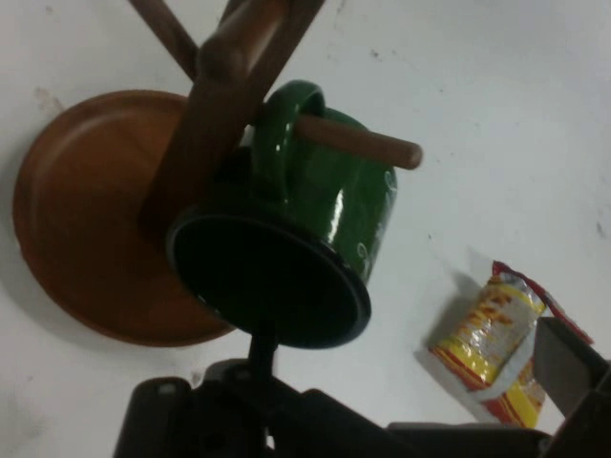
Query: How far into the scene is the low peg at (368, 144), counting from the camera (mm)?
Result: 198 millimetres.
